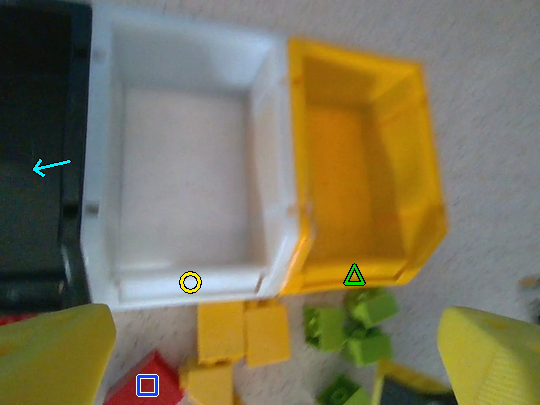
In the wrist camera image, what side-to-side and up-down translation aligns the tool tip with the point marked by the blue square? 8 cm left, 12 cm down.
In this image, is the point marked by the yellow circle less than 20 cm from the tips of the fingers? Yes.
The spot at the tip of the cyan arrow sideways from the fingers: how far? 17 cm left.
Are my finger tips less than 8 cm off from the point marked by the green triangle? No.
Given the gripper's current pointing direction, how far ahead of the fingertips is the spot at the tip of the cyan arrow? 15 cm.
